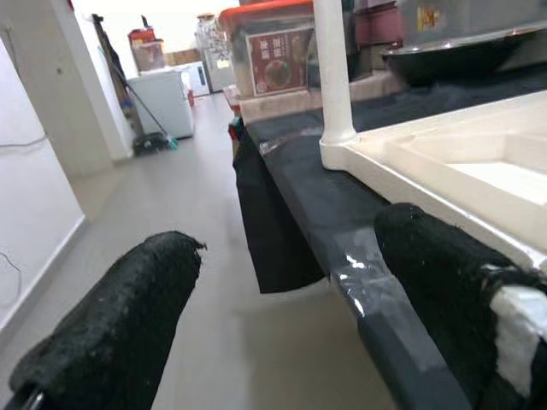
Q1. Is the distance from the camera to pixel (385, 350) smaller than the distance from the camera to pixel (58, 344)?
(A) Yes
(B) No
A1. B

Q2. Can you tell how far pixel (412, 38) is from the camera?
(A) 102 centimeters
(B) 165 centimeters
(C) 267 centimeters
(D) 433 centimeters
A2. A

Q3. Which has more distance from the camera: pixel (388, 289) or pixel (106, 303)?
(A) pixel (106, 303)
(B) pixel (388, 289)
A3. B

